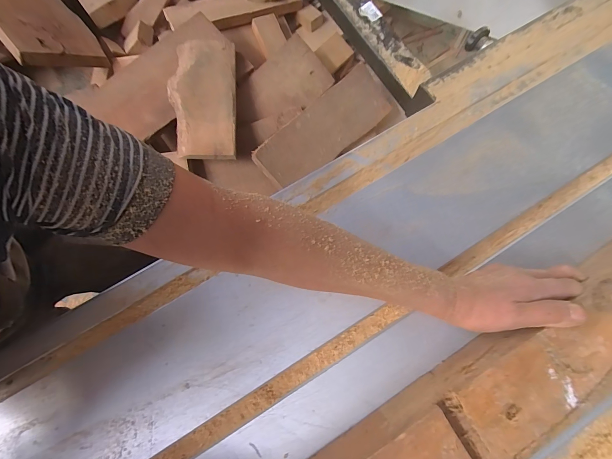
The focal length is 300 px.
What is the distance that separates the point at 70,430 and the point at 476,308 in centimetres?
48.9

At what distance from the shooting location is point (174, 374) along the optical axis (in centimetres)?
36.8

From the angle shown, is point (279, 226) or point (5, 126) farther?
point (279, 226)

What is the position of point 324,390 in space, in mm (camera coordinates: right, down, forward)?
(22, 197, 363)

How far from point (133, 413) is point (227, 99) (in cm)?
104.5

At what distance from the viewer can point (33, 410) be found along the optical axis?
0.360 meters

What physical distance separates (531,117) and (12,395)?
797 millimetres

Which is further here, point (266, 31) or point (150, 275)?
point (266, 31)

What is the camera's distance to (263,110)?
1.276 metres

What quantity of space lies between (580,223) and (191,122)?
1.114 metres

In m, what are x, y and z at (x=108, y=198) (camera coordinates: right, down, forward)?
(-0.135, -0.021, 0.204)

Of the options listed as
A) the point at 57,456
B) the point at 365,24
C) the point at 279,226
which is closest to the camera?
the point at 279,226

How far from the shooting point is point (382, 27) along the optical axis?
0.539 metres

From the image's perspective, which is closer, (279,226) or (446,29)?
(279,226)

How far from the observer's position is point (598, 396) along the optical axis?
28.4 centimetres

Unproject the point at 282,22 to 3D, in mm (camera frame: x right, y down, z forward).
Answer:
(-112, -970, 1399)

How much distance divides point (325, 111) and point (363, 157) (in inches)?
39.20

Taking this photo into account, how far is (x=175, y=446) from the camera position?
0.354 meters

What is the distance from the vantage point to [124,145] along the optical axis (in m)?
0.213

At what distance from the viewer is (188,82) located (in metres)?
1.093

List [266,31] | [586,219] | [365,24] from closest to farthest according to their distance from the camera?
1. [586,219]
2. [365,24]
3. [266,31]

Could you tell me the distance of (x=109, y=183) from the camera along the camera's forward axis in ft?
0.666

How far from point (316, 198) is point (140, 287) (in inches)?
10.38
